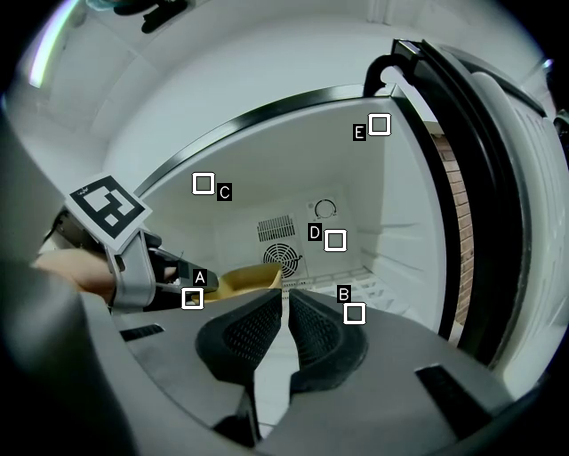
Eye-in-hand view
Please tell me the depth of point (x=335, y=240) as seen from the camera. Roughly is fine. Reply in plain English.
Point (x=335, y=240) sits about 29 centimeters away.
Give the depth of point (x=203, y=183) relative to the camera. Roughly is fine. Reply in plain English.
Maybe 16 centimeters.
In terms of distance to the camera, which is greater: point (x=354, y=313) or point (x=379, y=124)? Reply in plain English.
Point (x=379, y=124) is the farther one.
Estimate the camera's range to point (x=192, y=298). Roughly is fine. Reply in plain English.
It's 13 centimeters away.
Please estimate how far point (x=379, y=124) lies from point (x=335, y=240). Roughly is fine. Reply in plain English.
I'd say 24 centimeters.
